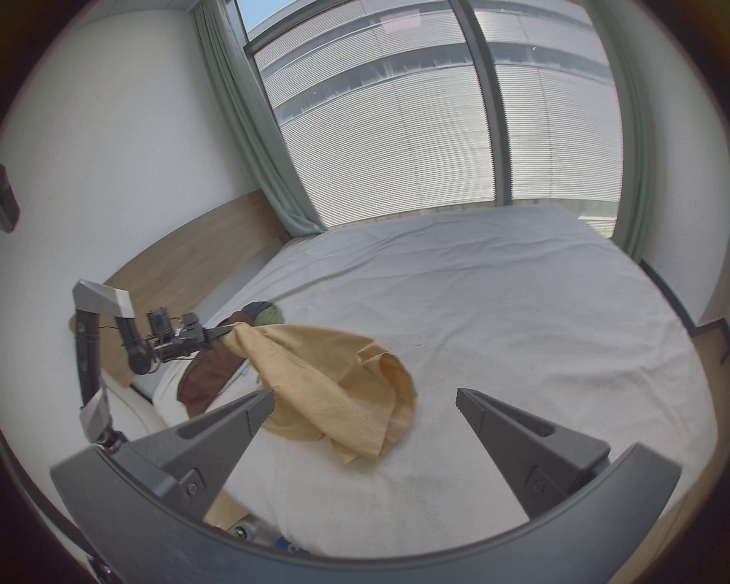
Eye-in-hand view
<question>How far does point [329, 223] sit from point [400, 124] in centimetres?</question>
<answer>85.2 cm.</answer>
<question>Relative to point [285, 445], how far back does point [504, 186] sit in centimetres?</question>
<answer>59.9 cm.</answer>
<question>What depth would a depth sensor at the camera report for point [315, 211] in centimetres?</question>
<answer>136.5 cm.</answer>
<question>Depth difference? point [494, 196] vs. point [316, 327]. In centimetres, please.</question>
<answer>61.9 cm.</answer>
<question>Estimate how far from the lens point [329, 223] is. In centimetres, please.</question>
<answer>146.4 cm.</answer>
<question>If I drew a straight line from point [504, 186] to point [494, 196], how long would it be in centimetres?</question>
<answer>15.0 cm.</answer>
